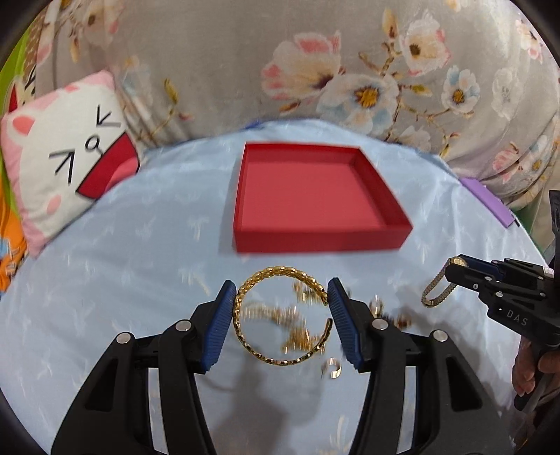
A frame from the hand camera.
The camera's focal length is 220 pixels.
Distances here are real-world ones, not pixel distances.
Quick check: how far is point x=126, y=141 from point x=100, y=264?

299mm

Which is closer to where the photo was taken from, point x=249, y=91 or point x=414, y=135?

point x=249, y=91

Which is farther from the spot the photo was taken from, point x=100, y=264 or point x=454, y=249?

point x=454, y=249

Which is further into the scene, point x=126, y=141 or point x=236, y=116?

point x=236, y=116

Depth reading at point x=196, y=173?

401mm

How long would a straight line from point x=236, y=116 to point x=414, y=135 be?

513mm

